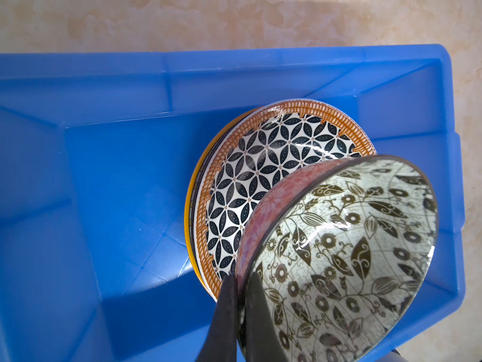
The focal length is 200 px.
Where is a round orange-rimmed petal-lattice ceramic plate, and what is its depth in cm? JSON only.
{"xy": [294, 133], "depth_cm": 20.8}
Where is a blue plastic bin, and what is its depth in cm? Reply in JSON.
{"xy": [79, 136], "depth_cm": 18.0}
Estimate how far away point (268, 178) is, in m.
0.210
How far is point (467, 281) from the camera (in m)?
0.384
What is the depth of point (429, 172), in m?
0.218
